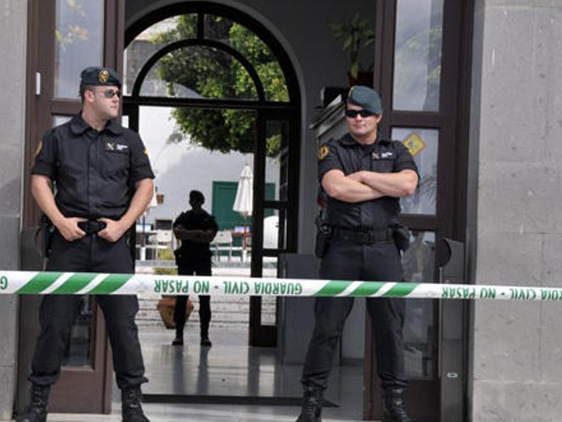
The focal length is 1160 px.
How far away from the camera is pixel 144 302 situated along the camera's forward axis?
17728 millimetres

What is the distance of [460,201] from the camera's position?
7.15m

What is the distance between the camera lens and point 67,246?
6.08 m

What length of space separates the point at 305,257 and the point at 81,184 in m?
4.88

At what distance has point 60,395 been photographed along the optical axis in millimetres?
6870

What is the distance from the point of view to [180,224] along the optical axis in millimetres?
12801

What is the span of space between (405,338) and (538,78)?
5.86 ft

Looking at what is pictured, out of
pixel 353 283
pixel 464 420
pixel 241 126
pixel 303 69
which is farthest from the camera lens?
pixel 241 126

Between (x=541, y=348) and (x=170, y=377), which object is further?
(x=170, y=377)

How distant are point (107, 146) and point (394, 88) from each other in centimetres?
198

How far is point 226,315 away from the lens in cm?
1727

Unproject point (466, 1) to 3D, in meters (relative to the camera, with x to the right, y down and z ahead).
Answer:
(1.14, -1.29, 7.18)

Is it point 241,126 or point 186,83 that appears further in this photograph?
point 241,126

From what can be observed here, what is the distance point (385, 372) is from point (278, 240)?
6.43 m

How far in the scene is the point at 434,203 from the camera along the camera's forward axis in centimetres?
725

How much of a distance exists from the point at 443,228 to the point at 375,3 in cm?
554

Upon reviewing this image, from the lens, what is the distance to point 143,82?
12.8 m

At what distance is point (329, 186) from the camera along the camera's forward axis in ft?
20.6

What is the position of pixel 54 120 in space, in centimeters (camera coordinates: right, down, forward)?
(-138, -55, 700)

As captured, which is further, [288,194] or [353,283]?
[288,194]

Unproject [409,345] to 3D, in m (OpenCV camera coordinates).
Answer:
(0.80, 0.84, 7.24)

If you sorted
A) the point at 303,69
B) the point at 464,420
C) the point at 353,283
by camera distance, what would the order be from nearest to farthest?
the point at 353,283
the point at 464,420
the point at 303,69

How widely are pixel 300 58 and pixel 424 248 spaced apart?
5683 millimetres
